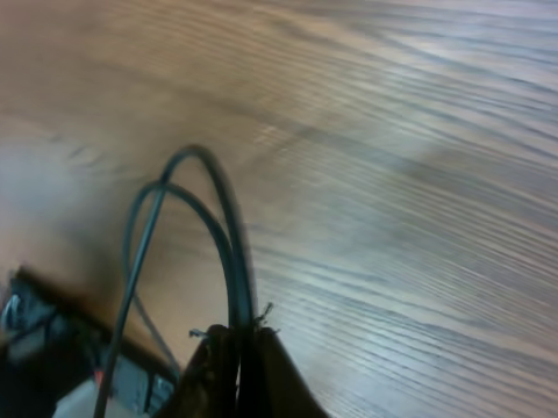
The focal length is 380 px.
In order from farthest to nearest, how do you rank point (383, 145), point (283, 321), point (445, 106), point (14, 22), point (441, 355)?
point (14, 22) > point (283, 321) > point (441, 355) > point (383, 145) > point (445, 106)

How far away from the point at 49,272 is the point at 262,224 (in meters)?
0.32

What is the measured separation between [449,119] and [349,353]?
198mm

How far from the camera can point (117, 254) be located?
15.78 inches

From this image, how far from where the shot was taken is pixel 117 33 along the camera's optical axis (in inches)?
12.95

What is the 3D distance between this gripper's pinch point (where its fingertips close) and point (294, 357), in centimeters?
26.7

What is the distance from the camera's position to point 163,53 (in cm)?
31.6

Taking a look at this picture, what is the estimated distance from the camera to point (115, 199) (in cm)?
38.1

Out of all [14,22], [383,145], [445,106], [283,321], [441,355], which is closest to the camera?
[445,106]

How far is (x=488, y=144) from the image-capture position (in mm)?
242

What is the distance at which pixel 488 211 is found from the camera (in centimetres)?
25.2

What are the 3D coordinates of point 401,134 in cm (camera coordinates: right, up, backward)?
(8.2, 5.1, -26.0)

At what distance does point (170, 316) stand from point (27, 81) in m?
0.30

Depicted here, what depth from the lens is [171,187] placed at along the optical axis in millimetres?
348

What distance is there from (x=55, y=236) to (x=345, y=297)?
1.158 feet

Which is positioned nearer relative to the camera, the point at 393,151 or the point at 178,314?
the point at 393,151

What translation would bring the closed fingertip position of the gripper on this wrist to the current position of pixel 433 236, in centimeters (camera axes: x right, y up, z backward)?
(11.4, 1.6, -17.4)

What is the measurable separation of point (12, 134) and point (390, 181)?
0.43 meters

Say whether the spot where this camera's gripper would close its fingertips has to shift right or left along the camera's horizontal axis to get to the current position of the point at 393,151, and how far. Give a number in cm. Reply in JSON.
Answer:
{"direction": "right", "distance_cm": 8.6}

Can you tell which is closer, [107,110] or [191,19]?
[191,19]

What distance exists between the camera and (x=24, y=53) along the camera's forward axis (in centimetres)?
38.3

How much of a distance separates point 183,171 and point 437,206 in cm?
21.1

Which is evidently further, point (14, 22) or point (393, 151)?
point (14, 22)

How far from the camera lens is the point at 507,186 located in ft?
0.80

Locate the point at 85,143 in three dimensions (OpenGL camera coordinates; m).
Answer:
(-0.203, 0.069, -0.379)

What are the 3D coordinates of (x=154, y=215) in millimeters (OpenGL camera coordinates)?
(-124, -6, -365)

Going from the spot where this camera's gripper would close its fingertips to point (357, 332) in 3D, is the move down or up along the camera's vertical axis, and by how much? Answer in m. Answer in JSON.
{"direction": "down", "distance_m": 0.066}
